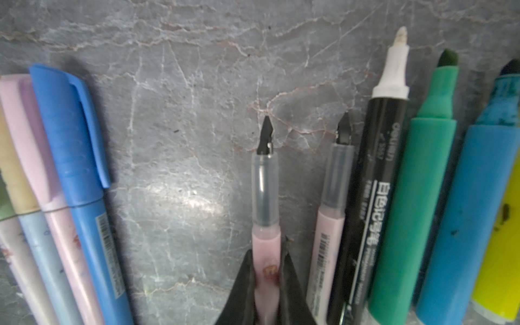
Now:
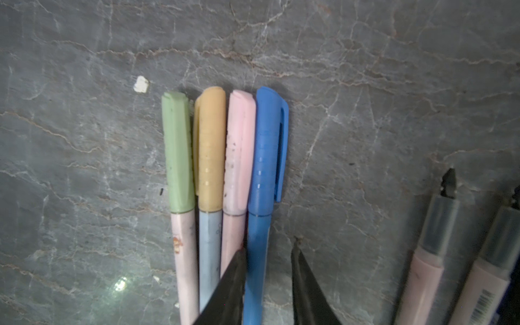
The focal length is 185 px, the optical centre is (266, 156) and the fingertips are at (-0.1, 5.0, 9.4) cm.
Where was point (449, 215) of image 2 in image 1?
[271, 174]
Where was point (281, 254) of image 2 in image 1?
[135, 242]
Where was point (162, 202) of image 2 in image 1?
out of view
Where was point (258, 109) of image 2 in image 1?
[34, 91]
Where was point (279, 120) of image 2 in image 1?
[74, 99]
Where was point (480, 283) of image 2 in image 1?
[320, 227]
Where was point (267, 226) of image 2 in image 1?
[93, 214]
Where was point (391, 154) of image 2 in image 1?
[213, 112]
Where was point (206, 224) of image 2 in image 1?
[28, 227]
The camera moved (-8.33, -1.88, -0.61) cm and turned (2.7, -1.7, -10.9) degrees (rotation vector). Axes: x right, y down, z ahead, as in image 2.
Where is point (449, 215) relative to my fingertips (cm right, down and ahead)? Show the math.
Match in image 1: (271, 174)
Lens distortion: small
With the camera's turn undone = (271, 174) rotated by (-2.7, 1.7, 10.9) degrees = (272, 184)
Parallax in x = 272 - 449 = -177 px
Pixels from centre = 272 - 266 = 6 px
Depth = (focal length * move right - pixels from centre * move ahead) / parallax = (185 * (-8.33) - 6 * (-0.61)) / (-177) = (-1541.05 - (-3.66)) / (-177) = -1537.39 / (-177) = 8.7 cm
Right of the camera ≈ 8.6 cm
Down from the camera ≈ 2.6 cm
From the fingertips = (right, down, depth) - fingertips = (8.6, 2.6, 8.7) - (-0.1, 5.0, 9.4) = (8.7, -2.4, -0.7) cm
Between the fingers? no
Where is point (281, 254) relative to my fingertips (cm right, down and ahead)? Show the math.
Match in image 1: (135, 242)
Lens distortion: small
With the camera's turn undone = (135, 242) rotated by (-2.7, 1.7, 10.9) degrees = (126, 225)
Parallax in x = 126 - 281 = -155 px
Pixels from centre = 126 - 266 = -140 px
Depth = (focal length * move right - pixels from centre * move ahead) / parallax = (185 * (-8.33) - (-140) * (-0.61)) / (-155) = (-1541.05 - 85.4) / (-155) = -1626.45 / (-155) = 10.5 cm
Right of the camera ≈ 0.8 cm
Down from the camera ≈ 5.3 cm
From the fingertips = (right, down, depth) - fingertips = (0.8, 5.3, 10.5) - (-0.1, 5.0, 9.4) = (0.9, 0.3, 1.1) cm
Between the fingers? maybe
